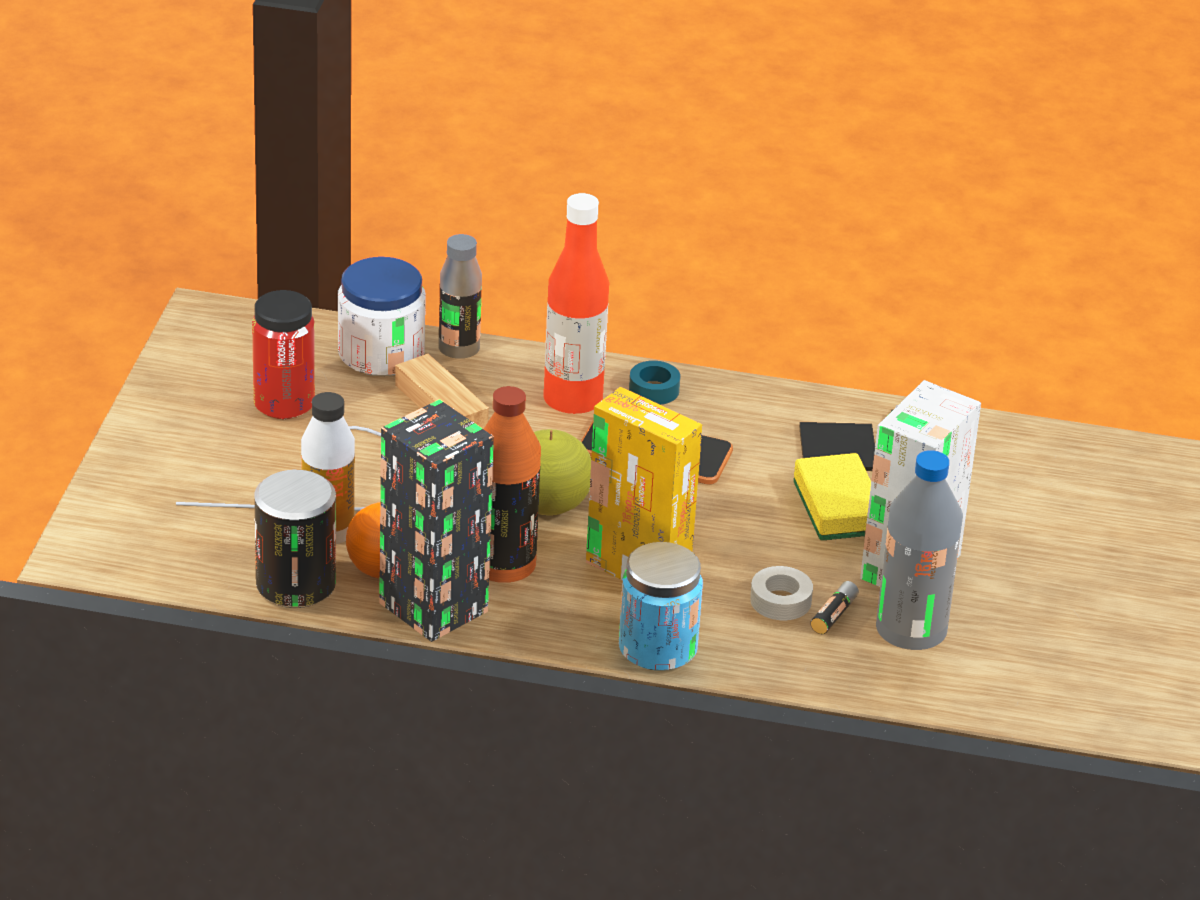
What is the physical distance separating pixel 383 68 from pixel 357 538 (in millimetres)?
2569

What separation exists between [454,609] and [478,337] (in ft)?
1.477

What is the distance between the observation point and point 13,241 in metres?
5.166

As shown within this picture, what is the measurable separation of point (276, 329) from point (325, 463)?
0.206 meters

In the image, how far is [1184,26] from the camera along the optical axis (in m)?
5.870

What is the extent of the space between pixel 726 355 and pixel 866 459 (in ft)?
5.367

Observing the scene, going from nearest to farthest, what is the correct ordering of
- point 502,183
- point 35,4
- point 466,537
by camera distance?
point 466,537
point 502,183
point 35,4

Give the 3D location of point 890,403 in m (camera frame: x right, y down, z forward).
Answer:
(0.294, -0.047, 3.468)

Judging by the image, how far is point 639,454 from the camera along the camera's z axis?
3.121 metres

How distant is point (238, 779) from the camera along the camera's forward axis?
292.2cm

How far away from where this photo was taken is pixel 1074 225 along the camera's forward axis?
5338 mm

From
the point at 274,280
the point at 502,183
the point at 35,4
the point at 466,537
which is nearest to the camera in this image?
the point at 466,537

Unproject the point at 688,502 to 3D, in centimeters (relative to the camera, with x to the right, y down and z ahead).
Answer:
(8.1, 4.8, 315.1)

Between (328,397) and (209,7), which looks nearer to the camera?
(328,397)

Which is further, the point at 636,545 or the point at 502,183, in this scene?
the point at 502,183

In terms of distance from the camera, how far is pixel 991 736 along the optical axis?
3061mm

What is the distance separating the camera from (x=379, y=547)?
124.34 inches

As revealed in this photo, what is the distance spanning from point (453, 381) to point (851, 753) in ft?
2.624

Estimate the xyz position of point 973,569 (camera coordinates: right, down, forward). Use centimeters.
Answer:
(35.4, 11.3, 325.3)

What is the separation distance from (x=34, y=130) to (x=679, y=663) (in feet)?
8.559

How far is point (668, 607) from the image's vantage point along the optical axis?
10.043 feet

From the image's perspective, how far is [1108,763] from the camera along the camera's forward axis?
9.012 feet
